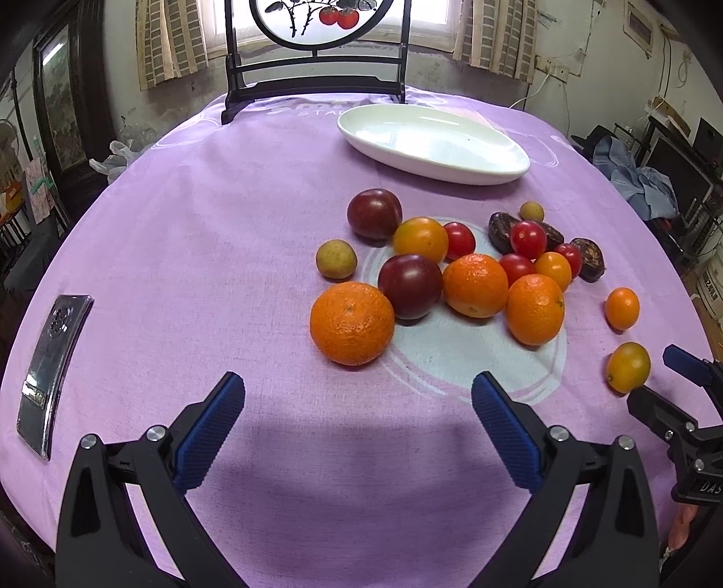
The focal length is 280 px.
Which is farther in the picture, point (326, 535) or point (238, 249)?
point (238, 249)

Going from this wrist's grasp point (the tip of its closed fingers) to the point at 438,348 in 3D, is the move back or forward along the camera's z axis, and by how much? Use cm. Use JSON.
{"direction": "forward", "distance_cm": 2.8}

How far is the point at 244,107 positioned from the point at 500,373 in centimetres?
65.5

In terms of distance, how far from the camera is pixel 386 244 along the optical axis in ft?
0.696

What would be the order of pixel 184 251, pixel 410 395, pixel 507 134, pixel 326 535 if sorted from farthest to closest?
pixel 507 134
pixel 184 251
pixel 410 395
pixel 326 535

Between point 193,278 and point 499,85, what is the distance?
1.318 m

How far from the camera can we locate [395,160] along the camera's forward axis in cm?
24.6

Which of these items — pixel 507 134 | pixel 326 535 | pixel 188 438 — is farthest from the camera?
pixel 507 134

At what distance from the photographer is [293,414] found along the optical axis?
134 millimetres

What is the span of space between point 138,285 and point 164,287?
0.106 ft

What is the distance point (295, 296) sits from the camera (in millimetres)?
179

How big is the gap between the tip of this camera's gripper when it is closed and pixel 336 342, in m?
0.017

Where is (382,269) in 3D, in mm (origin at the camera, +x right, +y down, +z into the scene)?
(15, -16, 160)

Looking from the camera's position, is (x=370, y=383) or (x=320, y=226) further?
(x=320, y=226)

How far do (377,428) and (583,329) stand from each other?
0.589 feet

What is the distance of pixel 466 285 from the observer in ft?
0.497

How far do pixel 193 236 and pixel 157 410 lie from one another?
15.1 cm

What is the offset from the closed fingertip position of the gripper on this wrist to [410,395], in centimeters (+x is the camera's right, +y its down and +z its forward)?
(2.9, 1.8, 1.1)

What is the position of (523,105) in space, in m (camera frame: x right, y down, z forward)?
(0.741, -0.858, 0.849)

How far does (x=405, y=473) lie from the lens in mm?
116

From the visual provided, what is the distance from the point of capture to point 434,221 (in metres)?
0.181

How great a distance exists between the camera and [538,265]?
176mm

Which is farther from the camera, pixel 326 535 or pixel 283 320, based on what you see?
pixel 283 320

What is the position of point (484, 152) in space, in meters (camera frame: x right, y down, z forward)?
(0.185, -0.211, 0.334)

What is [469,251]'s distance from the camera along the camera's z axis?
0.632 ft

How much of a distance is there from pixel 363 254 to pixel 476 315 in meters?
0.092

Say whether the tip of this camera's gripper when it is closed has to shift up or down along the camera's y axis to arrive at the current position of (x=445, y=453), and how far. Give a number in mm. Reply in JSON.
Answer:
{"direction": "down", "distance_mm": 45}
